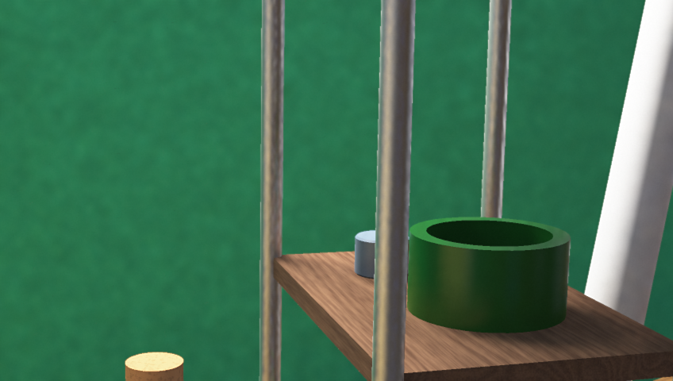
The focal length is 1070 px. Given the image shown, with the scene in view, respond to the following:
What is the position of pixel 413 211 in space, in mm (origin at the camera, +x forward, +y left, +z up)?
(1423, -103, -28)

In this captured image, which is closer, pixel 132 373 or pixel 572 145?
pixel 132 373

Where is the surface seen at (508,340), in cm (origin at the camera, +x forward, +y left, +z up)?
(59.4, -9.5, -8.3)

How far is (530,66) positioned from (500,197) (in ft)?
2.440

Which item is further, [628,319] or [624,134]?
[624,134]

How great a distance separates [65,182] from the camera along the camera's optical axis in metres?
1.103

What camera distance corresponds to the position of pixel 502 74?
0.804 meters

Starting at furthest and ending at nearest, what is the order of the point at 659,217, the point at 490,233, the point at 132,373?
the point at 659,217, the point at 490,233, the point at 132,373

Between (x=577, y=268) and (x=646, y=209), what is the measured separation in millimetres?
855

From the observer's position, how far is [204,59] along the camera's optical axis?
1.186 m

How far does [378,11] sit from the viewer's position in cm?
133.4

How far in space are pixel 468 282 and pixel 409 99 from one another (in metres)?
0.142

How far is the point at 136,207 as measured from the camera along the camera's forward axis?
1160 millimetres

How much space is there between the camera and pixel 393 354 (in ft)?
1.727

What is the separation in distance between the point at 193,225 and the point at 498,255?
659 millimetres

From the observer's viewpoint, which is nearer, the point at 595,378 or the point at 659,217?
the point at 595,378

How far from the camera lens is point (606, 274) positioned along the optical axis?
82.9 cm

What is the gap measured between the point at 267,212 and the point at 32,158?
0.401 meters

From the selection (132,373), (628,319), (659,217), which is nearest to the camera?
(132,373)

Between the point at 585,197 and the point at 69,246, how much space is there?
33.48 inches

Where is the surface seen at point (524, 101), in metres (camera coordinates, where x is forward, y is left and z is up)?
(1.530, -0.269, 0.127)

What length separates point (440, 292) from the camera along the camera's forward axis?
2.020ft

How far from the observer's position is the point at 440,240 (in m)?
0.621
